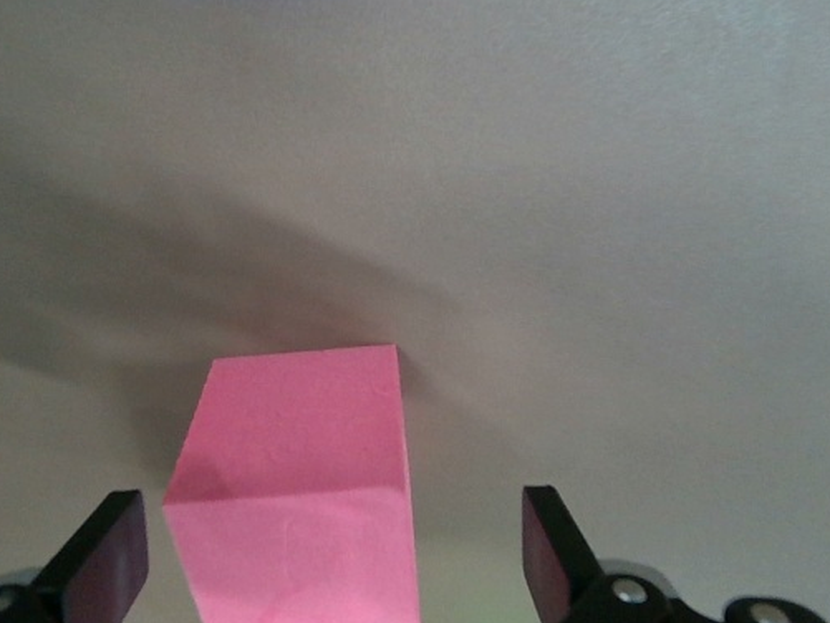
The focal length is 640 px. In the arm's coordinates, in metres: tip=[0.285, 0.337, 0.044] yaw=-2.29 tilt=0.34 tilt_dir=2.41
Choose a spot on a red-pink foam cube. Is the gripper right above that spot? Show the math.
Red-pink foam cube: at (294, 516)
Going straight down, the gripper lands at: (336, 496)
Gap right in the image ≈ -0.008 m
Gap up in the image ≈ 0.011 m (as if seen from straight overhead; perspective puts the point's pixel below the landing spot)
Image right, in the arm's axes = (cos(yaw), sin(yaw)) = (cos(-2.29), sin(-2.29)) = (-0.659, -0.752)
Image up, in the arm's axes = (-sin(yaw), cos(yaw)) = (0.752, -0.659)
Move = gap right · image right + gap up · image up = -0.008 · (-0.659, -0.752) + 0.011 · (0.752, -0.659) = (0.014, -0.001) m
Goal = tip + move = (0.285, 0.337) + (0.014, -0.001) = (0.299, 0.336) m
Distance to move = √(0.014² + (-0.001)²) = 0.014 m
Lined up (within 0.02 m)? 0.014 < 0.02, so yes
